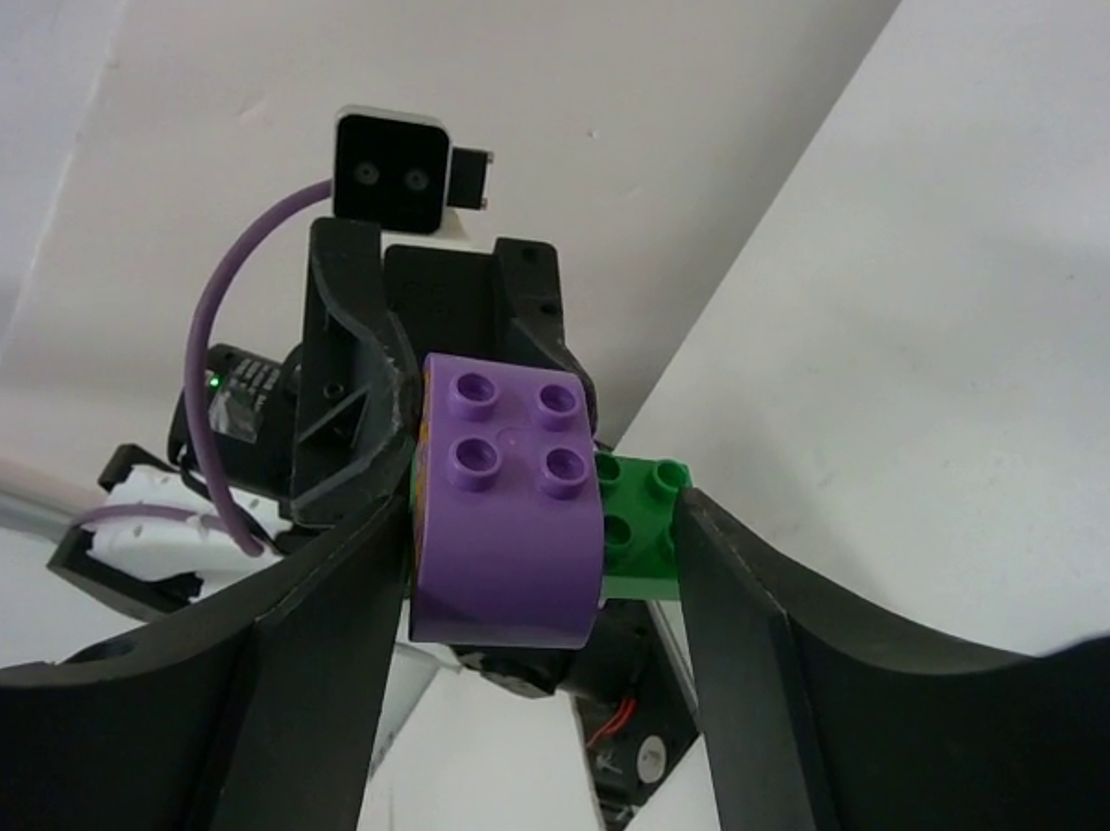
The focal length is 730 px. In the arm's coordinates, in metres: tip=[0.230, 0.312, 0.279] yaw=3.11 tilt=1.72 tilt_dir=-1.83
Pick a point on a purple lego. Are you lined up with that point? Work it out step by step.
Purple lego: at (508, 490)
Spot straight below the gripper: (606, 537)
Error right in the image ≈ 0.008 m (measured parallel to the ground, though from here the point appears left of the landing spot)
Error up in the image ≈ -0.011 m (measured parallel to the ground, though from here the point appears above the landing spot)
Image right, in the arm's axes = (cos(yaw), sin(yaw)) = (cos(3.11), sin(3.11)) = (-1.000, 0.032)
Image up, in the arm's axes = (-sin(yaw), cos(yaw)) = (-0.032, -1.000)
Move = error right × image right + error up × image up = 0.008 × (-1.000, 0.032) + (-0.011) × (-0.032, -1.000) = (-0.008, 0.011) m
Goal = tip + move = (0.230, 0.312) + (-0.008, 0.011) = (0.222, 0.323) m
Distance to move = √((-0.008)² + 0.011²) = 0.014 m
Lined up (within 0.02 m)? 0.014 < 0.02, so yes
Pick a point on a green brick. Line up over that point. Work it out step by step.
Green brick: at (639, 488)
Spot straight below the gripper: (606, 537)
Error right in the image ≈ 0.008 m
Error up in the image ≈ 0.010 m
Image right, in the arm's axes = (cos(yaw), sin(yaw)) = (cos(3.11), sin(3.11)) = (-1.000, 0.032)
Image up, in the arm's axes = (-sin(yaw), cos(yaw)) = (-0.032, -1.000)
Move = error right × image right + error up × image up = 0.008 × (-1.000, 0.032) + 0.010 × (-0.032, -1.000) = (-0.008, -0.010) m
Goal = tip + move = (0.230, 0.312) + (-0.008, -0.010) = (0.222, 0.302) m
Distance to move = √((-0.008)² + (-0.010)²) = 0.013 m
Lined up to begin with (within 0.02 m)? 0.013 < 0.02, so yes
